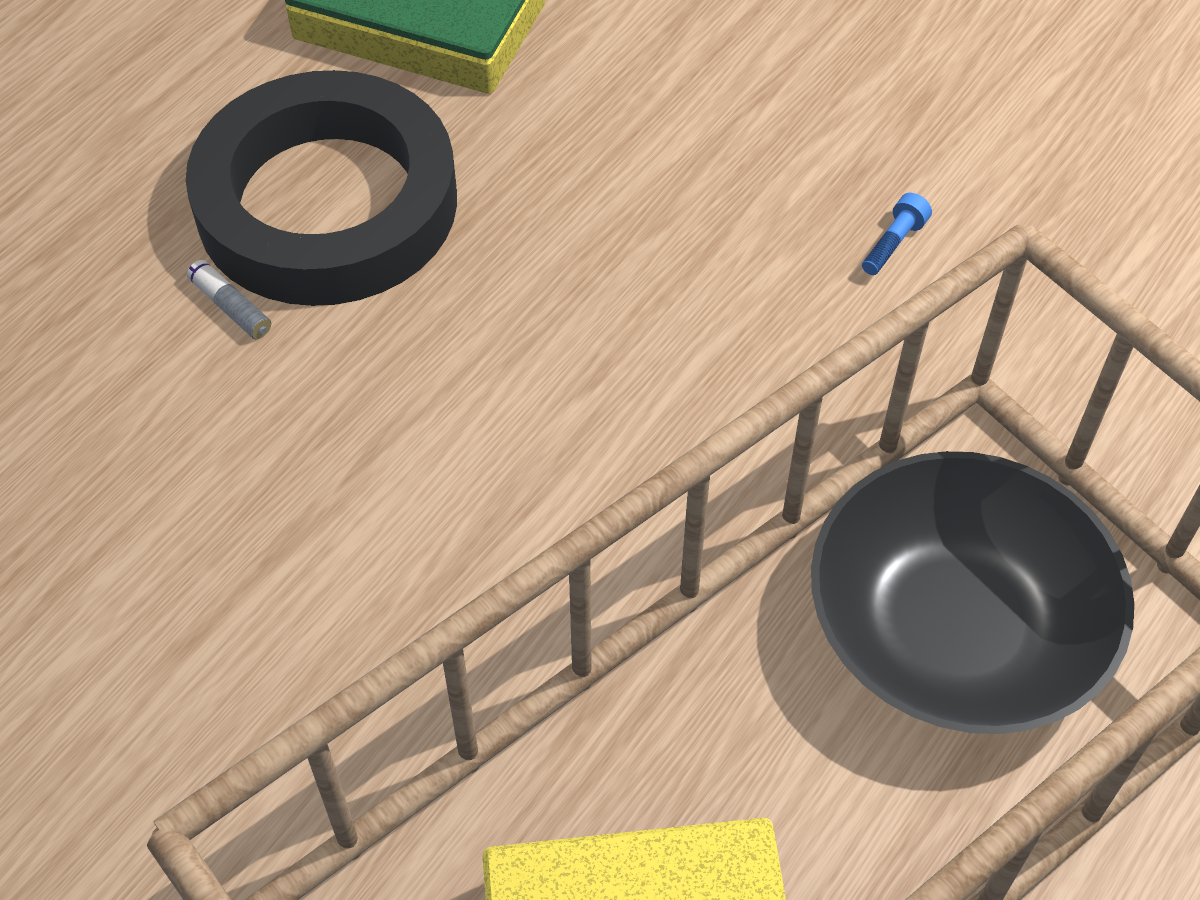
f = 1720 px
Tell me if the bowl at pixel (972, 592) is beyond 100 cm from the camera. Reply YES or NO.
NO.
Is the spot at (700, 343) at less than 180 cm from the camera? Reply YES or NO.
YES.
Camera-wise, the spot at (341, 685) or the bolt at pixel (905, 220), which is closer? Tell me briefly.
The spot at (341, 685), it seems.
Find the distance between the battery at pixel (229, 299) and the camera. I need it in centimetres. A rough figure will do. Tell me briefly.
Depth: 71 cm.
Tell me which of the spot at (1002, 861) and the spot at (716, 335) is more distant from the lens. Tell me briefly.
The spot at (716, 335) is further away.
